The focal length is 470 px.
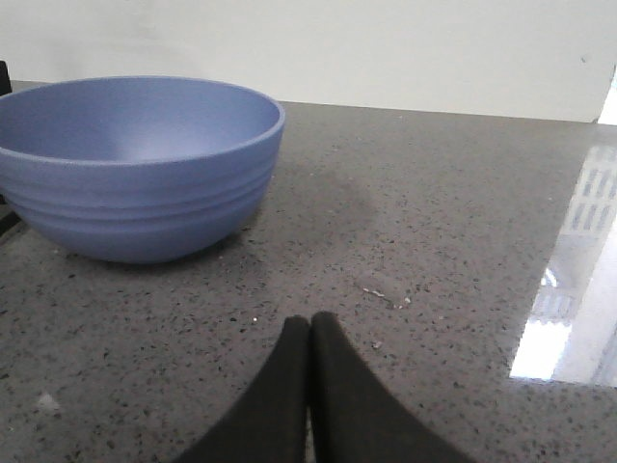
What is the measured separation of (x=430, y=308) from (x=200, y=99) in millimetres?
202

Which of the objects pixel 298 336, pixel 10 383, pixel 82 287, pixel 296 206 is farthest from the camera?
pixel 296 206

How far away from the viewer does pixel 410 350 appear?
0.206 m

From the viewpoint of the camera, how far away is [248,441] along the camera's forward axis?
6.6 cm

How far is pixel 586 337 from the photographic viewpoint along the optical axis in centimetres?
22.2

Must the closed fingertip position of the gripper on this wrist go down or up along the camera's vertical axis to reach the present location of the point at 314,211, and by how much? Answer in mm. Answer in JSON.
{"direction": "up", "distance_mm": 38}

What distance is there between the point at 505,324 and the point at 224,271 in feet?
0.465

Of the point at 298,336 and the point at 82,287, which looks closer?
the point at 298,336

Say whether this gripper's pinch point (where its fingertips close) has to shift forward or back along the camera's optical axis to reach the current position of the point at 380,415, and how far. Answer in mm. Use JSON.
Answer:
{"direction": "back", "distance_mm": 45}

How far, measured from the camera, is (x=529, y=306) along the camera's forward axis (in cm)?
23.9

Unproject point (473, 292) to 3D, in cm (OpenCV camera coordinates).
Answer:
(8.4, 3.7, 24.5)

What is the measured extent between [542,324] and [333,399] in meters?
0.185

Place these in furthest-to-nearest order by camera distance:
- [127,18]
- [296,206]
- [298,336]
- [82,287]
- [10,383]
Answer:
1. [127,18]
2. [296,206]
3. [82,287]
4. [10,383]
5. [298,336]

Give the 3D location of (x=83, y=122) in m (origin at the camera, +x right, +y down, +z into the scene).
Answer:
(-0.140, -0.061, 0.290)

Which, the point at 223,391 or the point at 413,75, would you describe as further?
the point at 413,75

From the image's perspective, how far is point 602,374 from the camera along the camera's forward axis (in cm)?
20.1

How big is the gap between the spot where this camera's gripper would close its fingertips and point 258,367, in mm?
83

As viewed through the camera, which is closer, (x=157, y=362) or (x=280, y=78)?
(x=157, y=362)

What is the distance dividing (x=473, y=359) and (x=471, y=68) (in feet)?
1.332

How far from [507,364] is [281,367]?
0.149 meters

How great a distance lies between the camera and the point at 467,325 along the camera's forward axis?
22.3 cm

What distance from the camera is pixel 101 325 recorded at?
0.208 m

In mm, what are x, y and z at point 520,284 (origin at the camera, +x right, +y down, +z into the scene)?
(112, 34, 255)

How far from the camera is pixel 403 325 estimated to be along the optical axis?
219 millimetres

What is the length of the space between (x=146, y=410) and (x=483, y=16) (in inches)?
19.45

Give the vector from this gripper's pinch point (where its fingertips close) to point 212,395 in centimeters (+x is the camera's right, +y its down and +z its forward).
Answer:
(-3.8, 3.4, 6.1)

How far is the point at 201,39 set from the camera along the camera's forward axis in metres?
0.527
